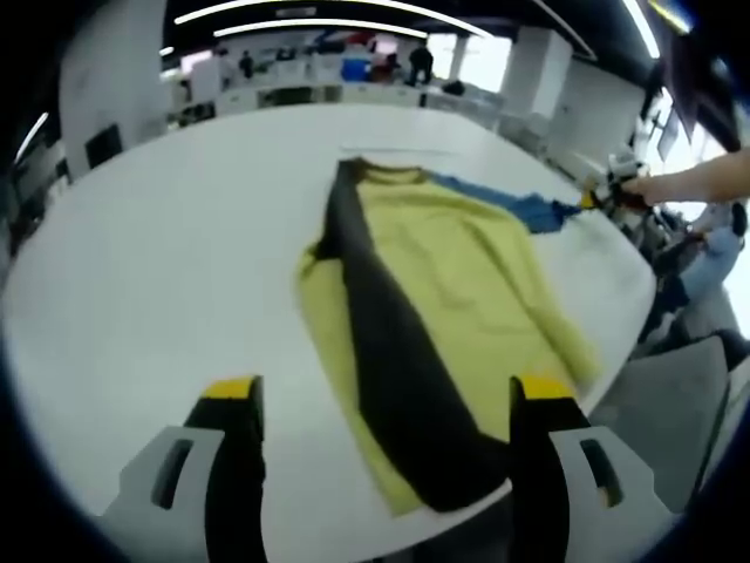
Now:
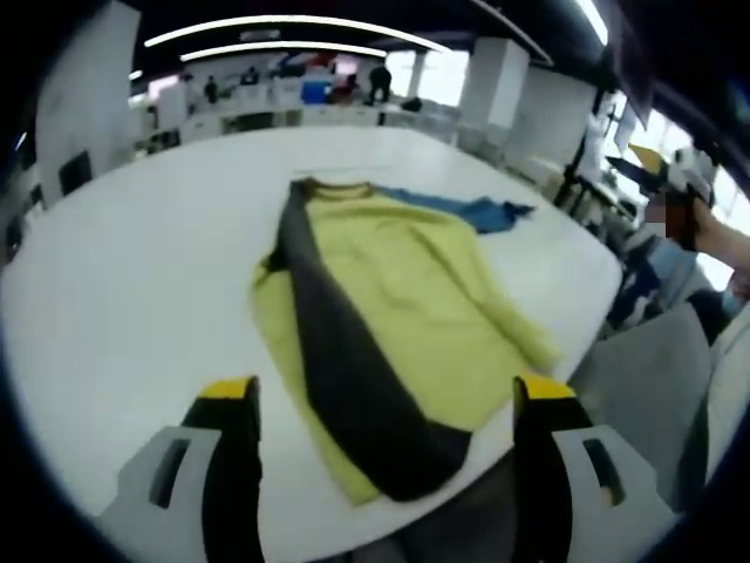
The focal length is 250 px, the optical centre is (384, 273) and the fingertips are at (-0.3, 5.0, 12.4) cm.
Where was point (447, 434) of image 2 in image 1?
[495, 448]
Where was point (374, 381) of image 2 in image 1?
[431, 390]
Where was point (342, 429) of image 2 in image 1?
[391, 436]
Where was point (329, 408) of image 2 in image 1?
[377, 412]
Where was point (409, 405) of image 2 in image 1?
[462, 414]
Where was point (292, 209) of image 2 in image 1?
[342, 191]
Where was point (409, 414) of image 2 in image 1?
[461, 424]
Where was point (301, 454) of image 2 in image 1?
[343, 457]
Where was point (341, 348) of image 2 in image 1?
[398, 353]
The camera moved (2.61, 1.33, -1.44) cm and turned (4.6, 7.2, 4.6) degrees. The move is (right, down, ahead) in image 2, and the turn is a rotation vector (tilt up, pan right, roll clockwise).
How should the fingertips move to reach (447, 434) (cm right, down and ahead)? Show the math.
Match in image 1: (495, 448)
Lens distortion: too large to triangulate
Depth by eye ≈ 15.3 cm
Right of the camera ≈ 4.6 cm
Down from the camera ≈ 11.9 cm
Offset = (right, down, depth) − fingertips = (4.6, 11.9, 15.3) − (-0.3, 5.0, 12.4) = (4.9, 6.9, 2.9) cm
Between the fingers? no
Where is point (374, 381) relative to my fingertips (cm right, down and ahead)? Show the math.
Match in image 1: (431, 390)
Lens distortion: too large to triangulate
Depth by eye ≈ 16.4 cm
Right of the camera ≈ -0.7 cm
Down from the camera ≈ 7.6 cm
Offset = (right, down, depth) − fingertips = (-0.7, 7.6, 16.4) − (-0.3, 5.0, 12.4) = (-0.4, 2.6, 4.0) cm
Between the fingers? no
